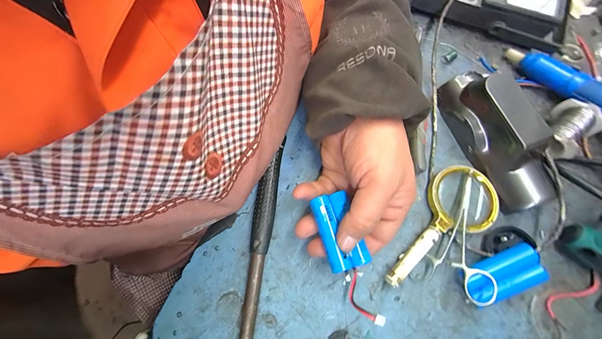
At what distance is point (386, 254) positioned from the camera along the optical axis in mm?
269

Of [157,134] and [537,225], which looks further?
[537,225]

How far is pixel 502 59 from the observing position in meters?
0.34

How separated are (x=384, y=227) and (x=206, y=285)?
0.18m

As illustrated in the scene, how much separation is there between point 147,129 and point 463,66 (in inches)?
14.49

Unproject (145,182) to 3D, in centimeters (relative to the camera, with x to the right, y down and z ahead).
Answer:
(-8.3, 0.7, 14.4)

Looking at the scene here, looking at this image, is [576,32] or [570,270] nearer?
[570,270]

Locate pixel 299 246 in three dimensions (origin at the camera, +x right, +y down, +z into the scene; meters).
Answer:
(-0.002, 0.077, 0.270)

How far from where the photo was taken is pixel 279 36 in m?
0.19

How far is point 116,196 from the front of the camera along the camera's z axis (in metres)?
0.17

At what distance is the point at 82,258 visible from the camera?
0.20 metres

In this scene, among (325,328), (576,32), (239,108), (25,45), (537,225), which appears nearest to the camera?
(25,45)

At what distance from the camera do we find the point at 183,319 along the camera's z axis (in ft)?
0.82

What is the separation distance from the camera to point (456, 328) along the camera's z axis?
24.8cm

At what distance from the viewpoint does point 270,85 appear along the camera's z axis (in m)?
0.20

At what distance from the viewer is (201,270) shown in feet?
0.86

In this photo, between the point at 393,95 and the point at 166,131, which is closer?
the point at 166,131

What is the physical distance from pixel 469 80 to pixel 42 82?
363mm

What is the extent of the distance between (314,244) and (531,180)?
0.754 feet

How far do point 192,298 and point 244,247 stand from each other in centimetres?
6.6

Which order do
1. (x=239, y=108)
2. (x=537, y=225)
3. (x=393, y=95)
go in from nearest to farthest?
(x=239, y=108) < (x=393, y=95) < (x=537, y=225)

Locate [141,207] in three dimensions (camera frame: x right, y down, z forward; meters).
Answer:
(-0.110, 0.026, 0.185)

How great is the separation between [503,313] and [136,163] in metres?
0.33
